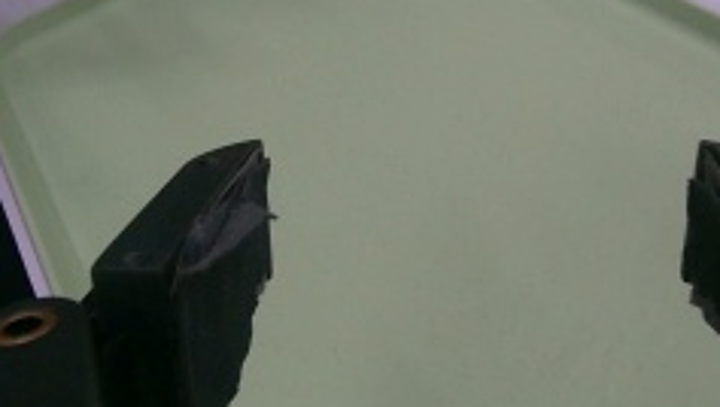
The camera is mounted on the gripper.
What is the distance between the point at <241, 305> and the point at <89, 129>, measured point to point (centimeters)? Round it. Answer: Approximately 26 cm.
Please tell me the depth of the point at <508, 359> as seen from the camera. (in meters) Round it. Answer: Approximately 0.20 m.
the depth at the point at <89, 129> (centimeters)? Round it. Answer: Approximately 31 cm.
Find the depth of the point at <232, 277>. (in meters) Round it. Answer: Approximately 0.08 m.
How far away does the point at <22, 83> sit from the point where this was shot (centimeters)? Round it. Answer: Approximately 35 cm.
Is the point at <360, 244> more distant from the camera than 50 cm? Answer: No.
